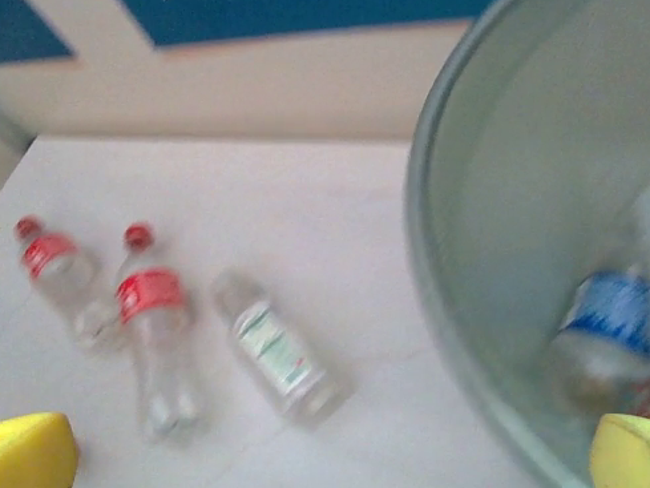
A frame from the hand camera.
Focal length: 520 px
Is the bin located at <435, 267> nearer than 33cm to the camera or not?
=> Yes.
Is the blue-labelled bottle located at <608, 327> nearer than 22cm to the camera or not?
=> No.
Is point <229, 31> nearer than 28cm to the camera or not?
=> No.
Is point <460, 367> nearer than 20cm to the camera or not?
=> Yes.
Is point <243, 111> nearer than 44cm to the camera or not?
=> No.
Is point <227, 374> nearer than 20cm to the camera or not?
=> No.
